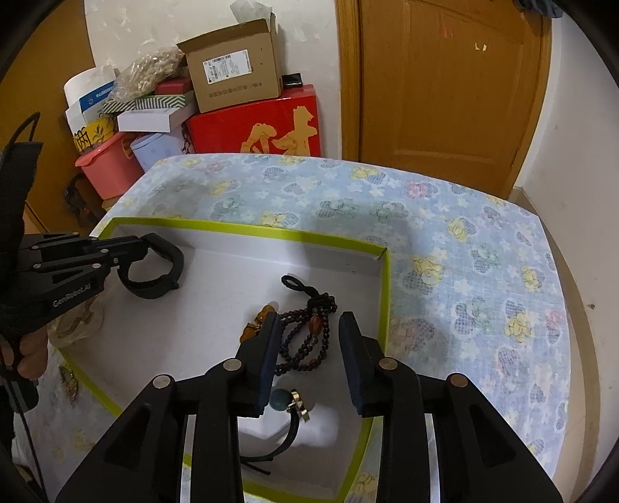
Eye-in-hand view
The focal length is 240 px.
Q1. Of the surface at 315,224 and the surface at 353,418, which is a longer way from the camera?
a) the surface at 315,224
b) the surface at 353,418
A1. a

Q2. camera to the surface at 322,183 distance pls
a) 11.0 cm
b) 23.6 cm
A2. b

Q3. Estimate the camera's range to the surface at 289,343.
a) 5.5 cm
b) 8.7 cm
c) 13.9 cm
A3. c

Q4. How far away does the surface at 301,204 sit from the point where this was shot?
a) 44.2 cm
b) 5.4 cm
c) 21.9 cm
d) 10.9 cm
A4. c

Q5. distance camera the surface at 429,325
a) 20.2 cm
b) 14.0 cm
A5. b

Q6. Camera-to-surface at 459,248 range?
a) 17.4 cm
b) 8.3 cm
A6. a

